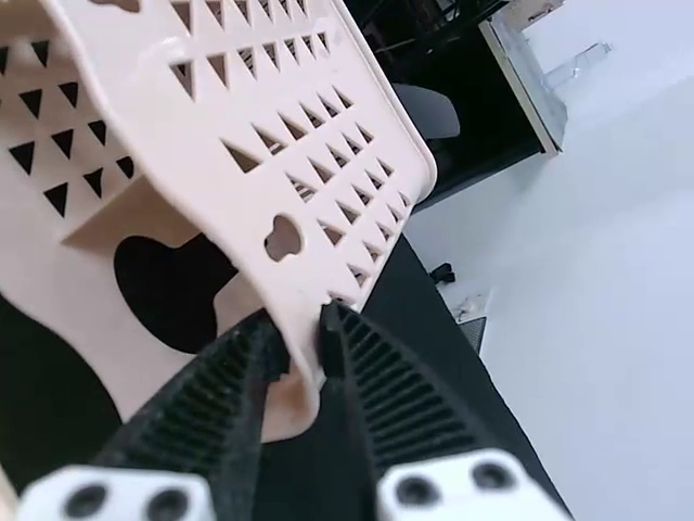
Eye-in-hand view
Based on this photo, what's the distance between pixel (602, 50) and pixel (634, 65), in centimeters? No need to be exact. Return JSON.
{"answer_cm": 14}
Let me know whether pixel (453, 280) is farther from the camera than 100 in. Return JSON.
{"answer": false}
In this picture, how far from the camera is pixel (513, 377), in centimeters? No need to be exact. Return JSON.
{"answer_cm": 96}
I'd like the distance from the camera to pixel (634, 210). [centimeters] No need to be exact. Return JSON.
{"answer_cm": 114}
